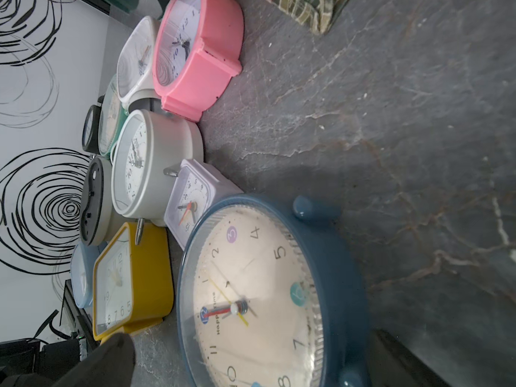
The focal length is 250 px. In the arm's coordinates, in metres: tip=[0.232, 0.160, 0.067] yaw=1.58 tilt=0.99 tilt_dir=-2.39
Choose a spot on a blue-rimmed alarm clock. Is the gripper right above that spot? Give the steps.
Blue-rimmed alarm clock: at (263, 312)
Where the gripper would land: (299, 328)
Offset right in the picture ≈ -0.024 m
Offset up in the picture ≈ 0.003 m
Picture right, in the arm's axes = (cos(yaw), sin(yaw)) = (cos(1.58), sin(1.58)) = (-0.009, 1.000)
Picture up, in the arm's axes = (-sin(yaw), cos(yaw)) = (-1.000, -0.009)
Move = offset right * picture right + offset up * picture up = -0.024 * (-0.009, 1.000) + 0.003 * (-1.000, -0.009) = (-0.003, -0.024) m
New position = tip + move = (0.232, 0.160) + (-0.003, -0.024) = (0.229, 0.136) m
Length of the move = sqrt((-0.003)^2 + (-0.024)^2) = 0.024 m
Lined up (within 0.02 m)? 0.024 >= 0.02, so no
